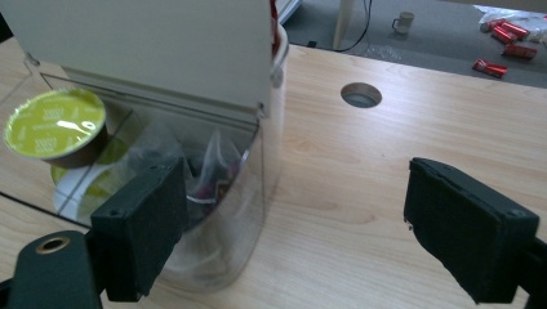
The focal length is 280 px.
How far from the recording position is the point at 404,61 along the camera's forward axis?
1.517m

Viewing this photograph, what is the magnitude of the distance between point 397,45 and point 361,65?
1.461m

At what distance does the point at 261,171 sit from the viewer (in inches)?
7.43

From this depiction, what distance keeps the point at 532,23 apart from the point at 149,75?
2.322m

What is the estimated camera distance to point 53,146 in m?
0.154

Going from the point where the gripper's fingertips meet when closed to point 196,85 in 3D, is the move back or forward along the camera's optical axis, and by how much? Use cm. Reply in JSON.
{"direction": "forward", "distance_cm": 3.2}

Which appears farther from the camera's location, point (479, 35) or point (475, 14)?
point (475, 14)

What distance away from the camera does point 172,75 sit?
0.476 feet

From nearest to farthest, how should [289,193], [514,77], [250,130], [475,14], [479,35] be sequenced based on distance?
[250,130] → [289,193] → [514,77] → [479,35] → [475,14]

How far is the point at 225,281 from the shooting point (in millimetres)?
201

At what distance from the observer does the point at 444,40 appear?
164.6 centimetres

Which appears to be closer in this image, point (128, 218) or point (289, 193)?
point (128, 218)

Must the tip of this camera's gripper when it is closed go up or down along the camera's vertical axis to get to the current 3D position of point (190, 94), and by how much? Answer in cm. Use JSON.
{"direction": "up", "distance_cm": 3.9}

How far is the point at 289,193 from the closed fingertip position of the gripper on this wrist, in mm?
149

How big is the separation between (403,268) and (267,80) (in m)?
0.181

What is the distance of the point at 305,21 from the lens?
181.7cm

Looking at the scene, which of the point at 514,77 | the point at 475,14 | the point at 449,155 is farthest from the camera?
the point at 475,14

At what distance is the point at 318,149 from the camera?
291 mm

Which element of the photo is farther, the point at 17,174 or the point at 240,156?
the point at 17,174

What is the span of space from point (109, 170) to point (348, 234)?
183 mm

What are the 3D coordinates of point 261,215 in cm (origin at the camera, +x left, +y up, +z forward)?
(1.0, -5.0, 23.0)

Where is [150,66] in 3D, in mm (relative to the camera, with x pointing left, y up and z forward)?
(64, 46, 146)

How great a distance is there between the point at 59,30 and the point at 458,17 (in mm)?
2280

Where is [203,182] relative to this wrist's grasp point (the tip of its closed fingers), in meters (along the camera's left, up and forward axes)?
(0.046, -0.008, 0.036)

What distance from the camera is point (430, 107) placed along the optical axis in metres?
0.327

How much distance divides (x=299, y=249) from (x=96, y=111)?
0.174 meters

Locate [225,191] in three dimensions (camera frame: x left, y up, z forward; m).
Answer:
(0.025, -0.019, 0.146)
